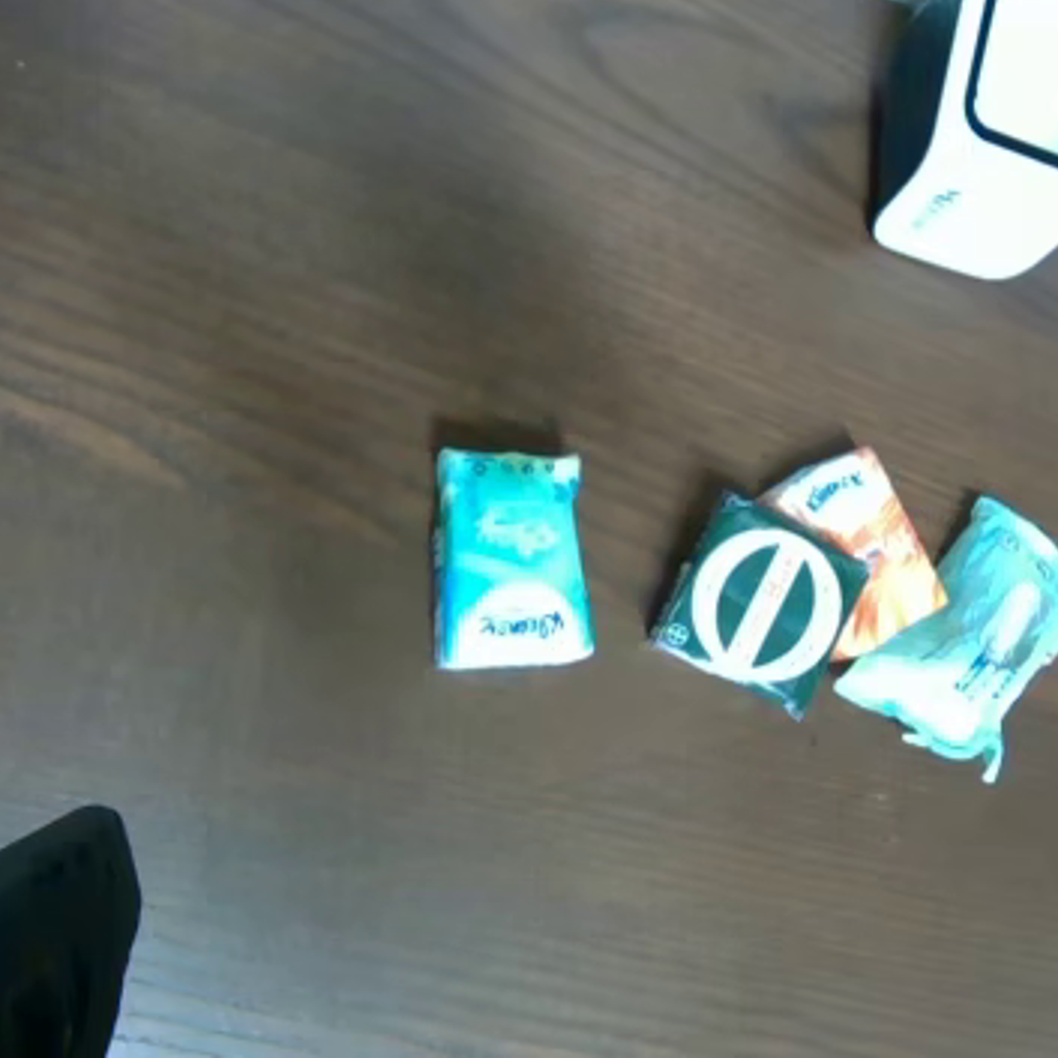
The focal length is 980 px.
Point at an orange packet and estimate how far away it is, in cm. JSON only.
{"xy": [840, 499], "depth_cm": 38.9}
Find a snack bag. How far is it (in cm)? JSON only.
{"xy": [514, 597], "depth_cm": 33.0}
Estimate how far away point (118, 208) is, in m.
0.345
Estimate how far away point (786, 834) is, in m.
0.381
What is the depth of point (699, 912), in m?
0.362
